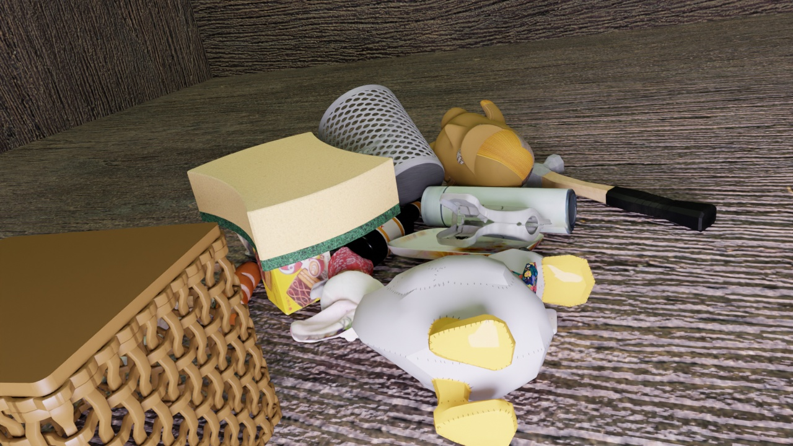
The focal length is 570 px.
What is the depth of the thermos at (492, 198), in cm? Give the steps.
Edges: (421, 206), (576, 211)
Real span parallel to the image plane ≈ 23.7 cm
Span in pixels = √((576 - 421)² + (211 - 206)²) = 155 px
Distance = focal length × real span / span in pixels = 570 × 23.7 / 155 = 87.2 cm
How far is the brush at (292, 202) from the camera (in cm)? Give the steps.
Edges: (204, 220), (390, 158)
Real span parallel to the image plane ≈ 26.0 cm
Span in pixels = √((390 - 204)² + (220 - 158)²) = 196 px
Distance = focal length × real span / span in pixels = 570 × 26.0 / 196 = 75.6 cm
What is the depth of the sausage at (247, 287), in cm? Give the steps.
Edges: (241, 264), (234, 324)
Real span parallel to the image plane ≈ 8.4 cm
Span in pixels = √((241 - 234)² + (324 - 264)²) = 60 px
Distance = focal length × real span / span in pixels = 570 × 8.4 / 60 = 79.8 cm
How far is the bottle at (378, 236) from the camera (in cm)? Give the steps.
Edges: (350, 250), (419, 201)
Real span parallel to the image plane ≈ 13.1 cm
Span in pixels = √((419 - 350)² + (250 - 201)²) = 85 px
Distance = focal length × real span / span in pixels = 570 × 13.1 / 85 = 87.8 cm
